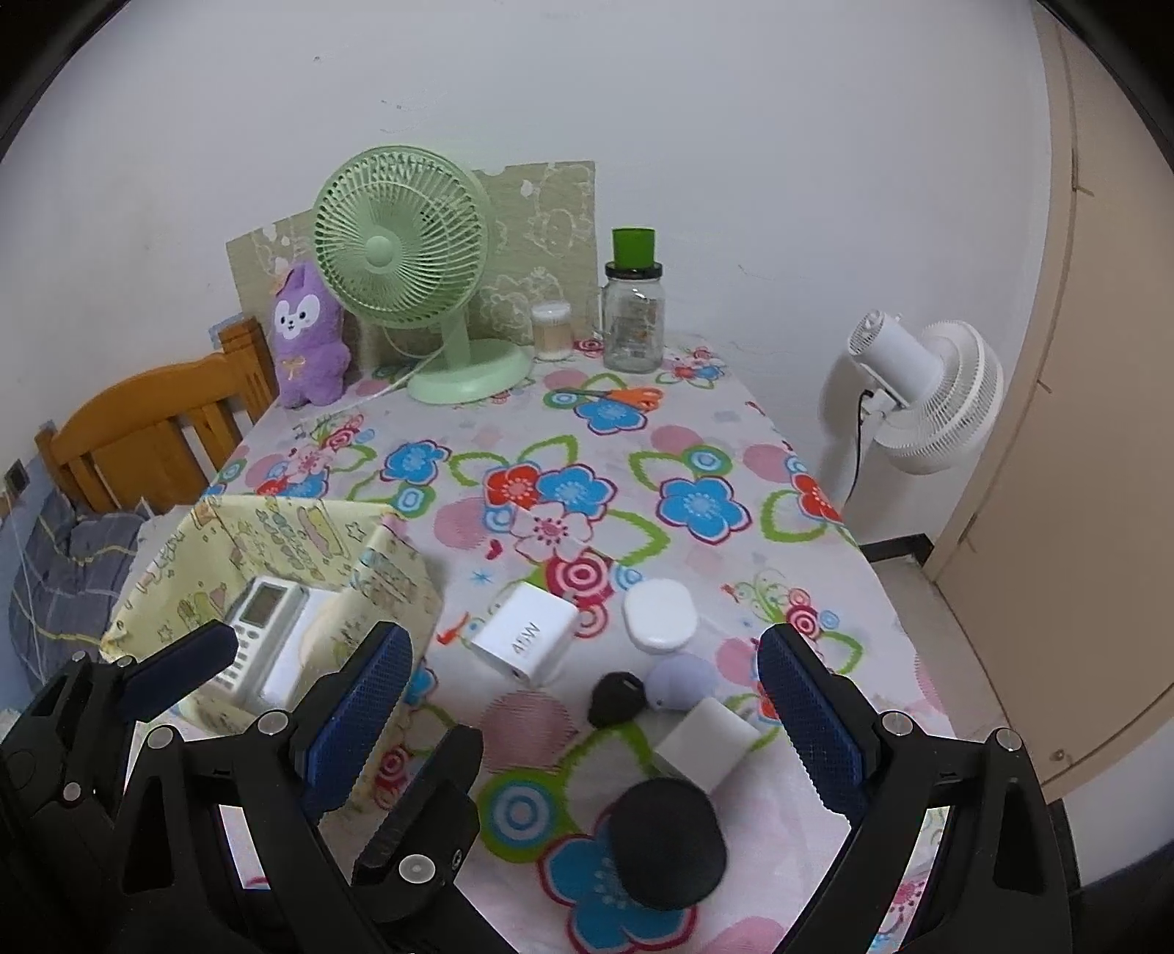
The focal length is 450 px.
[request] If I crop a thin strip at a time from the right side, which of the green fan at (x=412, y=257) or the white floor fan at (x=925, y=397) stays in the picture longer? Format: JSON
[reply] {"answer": "the green fan"}
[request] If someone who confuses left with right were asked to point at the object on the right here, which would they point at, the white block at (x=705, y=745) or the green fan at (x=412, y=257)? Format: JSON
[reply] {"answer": "the green fan"}
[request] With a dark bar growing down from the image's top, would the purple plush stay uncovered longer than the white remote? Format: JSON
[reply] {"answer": "no"}
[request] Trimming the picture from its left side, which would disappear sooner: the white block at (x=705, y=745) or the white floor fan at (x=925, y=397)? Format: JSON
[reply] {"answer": "the white block"}
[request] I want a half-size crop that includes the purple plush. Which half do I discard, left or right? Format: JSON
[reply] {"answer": "right"}
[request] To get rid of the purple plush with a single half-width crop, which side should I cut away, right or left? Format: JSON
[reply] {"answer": "left"}
